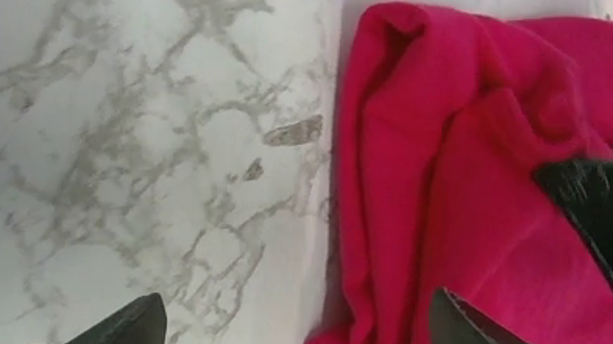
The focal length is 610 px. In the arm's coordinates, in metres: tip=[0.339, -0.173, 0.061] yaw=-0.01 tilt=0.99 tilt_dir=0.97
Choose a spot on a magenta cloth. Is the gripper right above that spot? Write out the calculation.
Magenta cloth: at (459, 101)
Spot straight below the gripper: (187, 280)
Error right in the image: about 0.092 m
Error up in the image: about 0.057 m
Image right, in the arm's axes = (cos(yaw), sin(yaw)) = (cos(-0.01), sin(-0.01)) = (1.000, -0.010)
Image up, in the arm's axes = (-sin(yaw), cos(yaw)) = (0.010, 1.000)
Move = error right * image right + error up * image up = 0.092 * (1.000, -0.010) + 0.057 * (0.010, 1.000) = (0.093, 0.056) m
Target = tip + move = (0.339, -0.173) + (0.093, 0.056) = (0.432, -0.117) m
Length of the move = sqrt(0.093^2 + 0.056^2) = 0.109 m
Lined up (within 0.02 m)? 0.109 >= 0.02, so no
